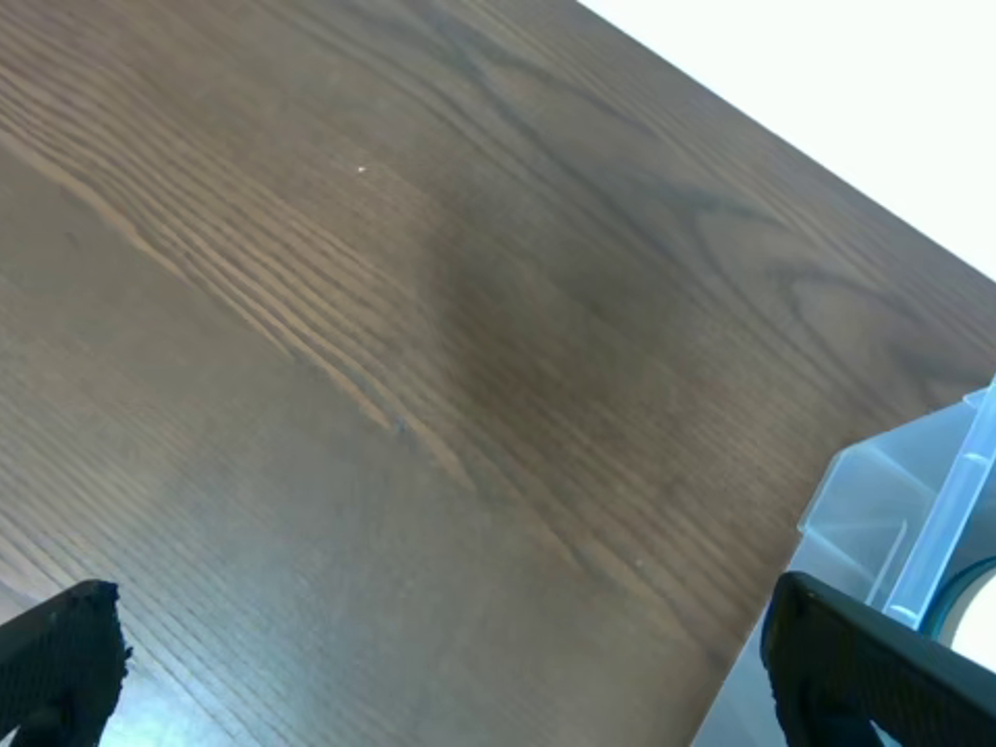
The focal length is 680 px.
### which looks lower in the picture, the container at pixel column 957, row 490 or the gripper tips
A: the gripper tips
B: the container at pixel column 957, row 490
A

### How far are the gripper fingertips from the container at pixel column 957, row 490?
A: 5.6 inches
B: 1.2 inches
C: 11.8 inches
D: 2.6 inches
C

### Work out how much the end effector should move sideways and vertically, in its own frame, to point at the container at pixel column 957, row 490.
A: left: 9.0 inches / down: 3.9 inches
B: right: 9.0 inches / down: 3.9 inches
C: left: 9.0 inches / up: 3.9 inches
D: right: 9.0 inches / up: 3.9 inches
B

